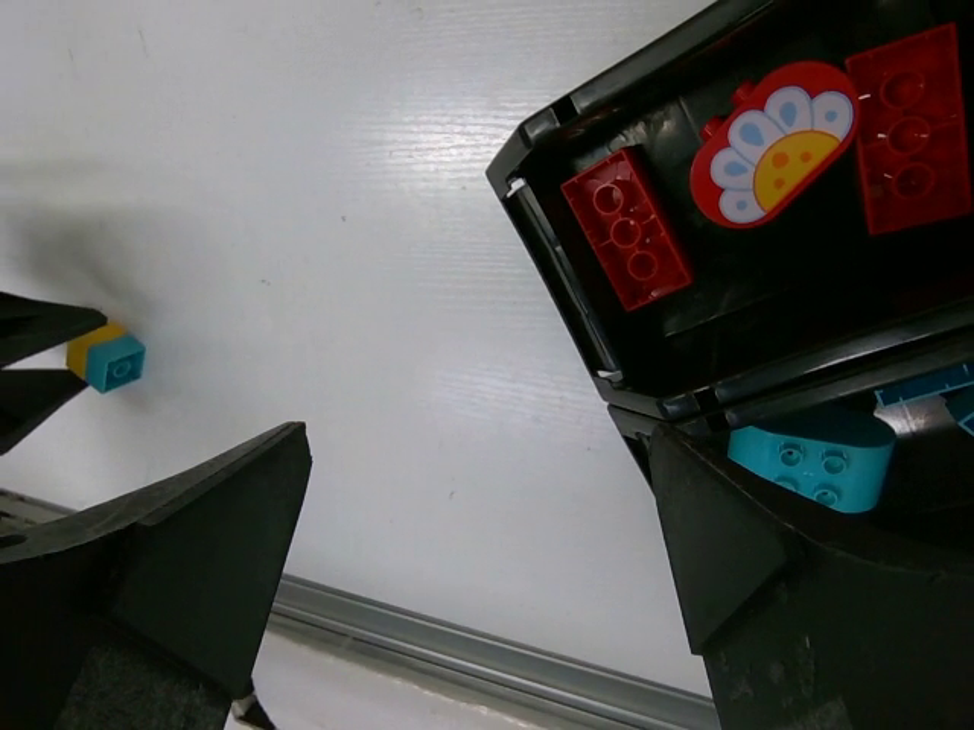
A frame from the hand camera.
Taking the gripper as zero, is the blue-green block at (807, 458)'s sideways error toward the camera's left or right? right
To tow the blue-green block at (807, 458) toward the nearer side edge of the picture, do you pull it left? no
